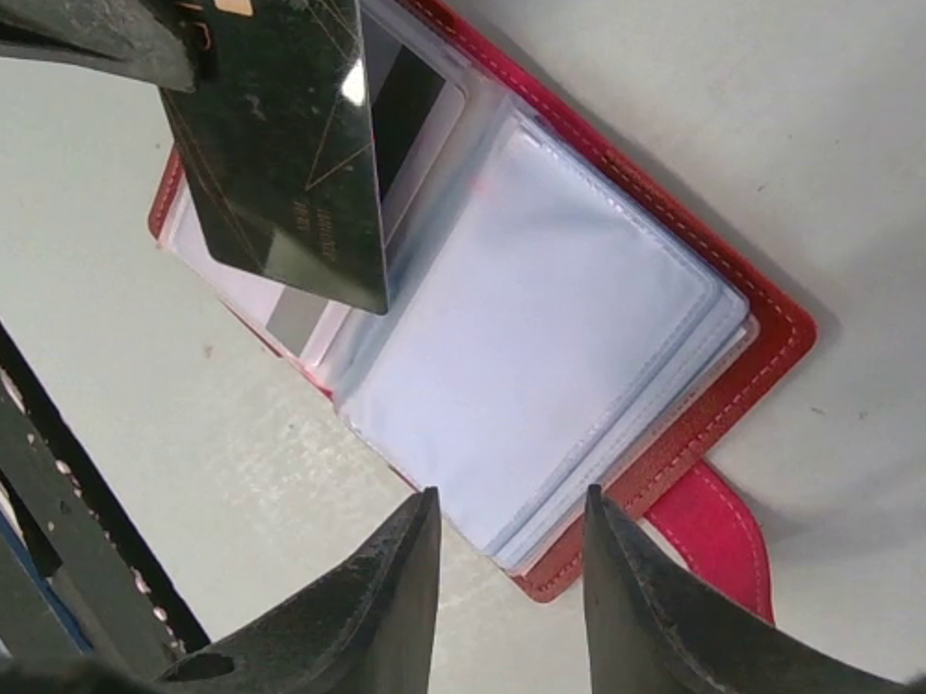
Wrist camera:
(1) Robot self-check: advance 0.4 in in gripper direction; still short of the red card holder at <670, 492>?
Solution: Yes
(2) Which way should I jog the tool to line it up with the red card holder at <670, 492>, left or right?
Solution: Right
